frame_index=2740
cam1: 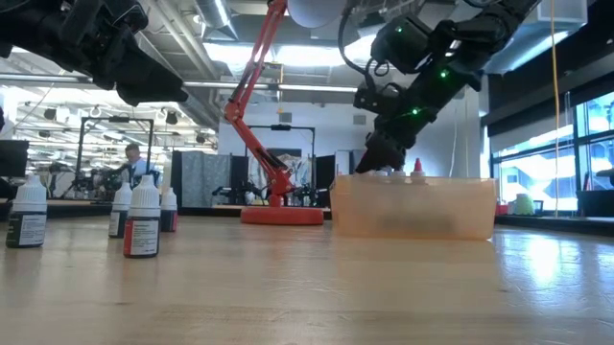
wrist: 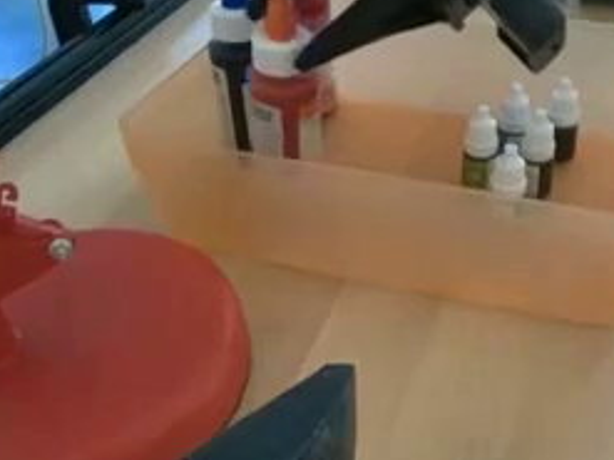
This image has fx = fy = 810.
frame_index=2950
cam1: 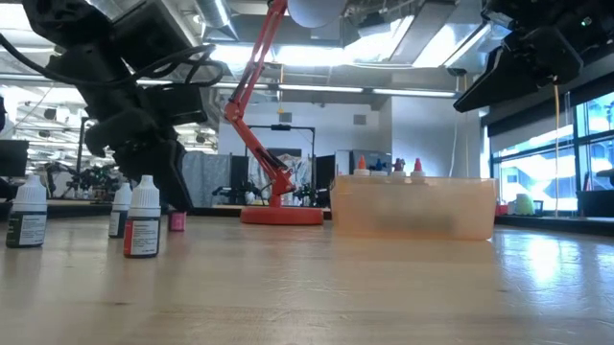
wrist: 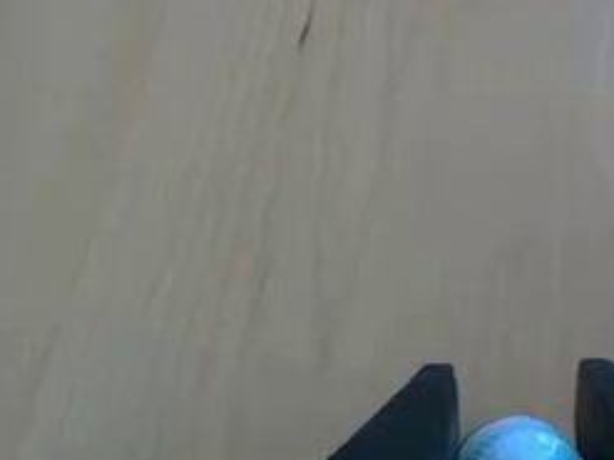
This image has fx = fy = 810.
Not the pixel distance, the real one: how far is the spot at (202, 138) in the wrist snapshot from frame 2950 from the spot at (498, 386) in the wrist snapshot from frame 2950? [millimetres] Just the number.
64
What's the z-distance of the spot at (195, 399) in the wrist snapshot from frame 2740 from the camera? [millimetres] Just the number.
293
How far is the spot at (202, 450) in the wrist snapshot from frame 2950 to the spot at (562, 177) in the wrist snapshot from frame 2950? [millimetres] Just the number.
72
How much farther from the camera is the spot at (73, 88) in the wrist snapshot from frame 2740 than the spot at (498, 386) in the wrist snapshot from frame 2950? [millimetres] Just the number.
442
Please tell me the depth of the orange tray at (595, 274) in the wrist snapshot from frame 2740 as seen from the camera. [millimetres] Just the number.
321
